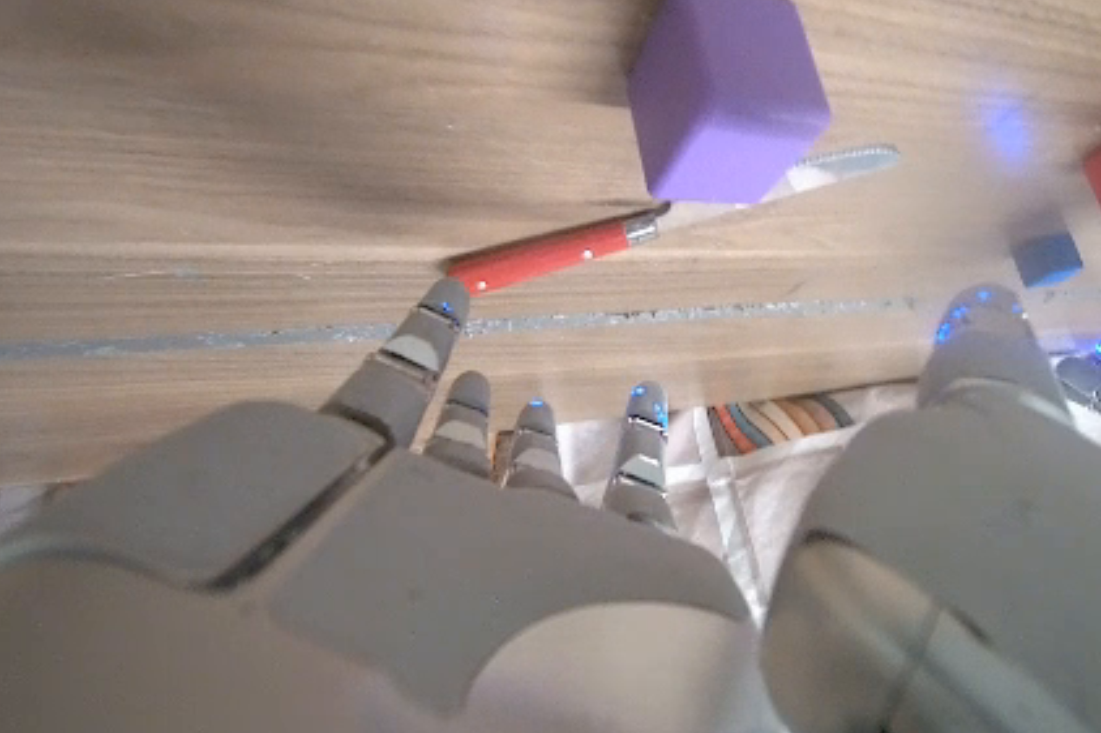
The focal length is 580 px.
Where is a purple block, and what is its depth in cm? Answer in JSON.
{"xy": [721, 84], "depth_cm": 14.6}
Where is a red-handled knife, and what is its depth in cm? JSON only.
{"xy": [497, 267], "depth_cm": 25.9}
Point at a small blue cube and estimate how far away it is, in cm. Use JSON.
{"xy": [1047, 254], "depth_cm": 38.4}
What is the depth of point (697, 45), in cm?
14.8
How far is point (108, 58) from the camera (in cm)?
14.6
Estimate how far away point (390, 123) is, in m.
0.184
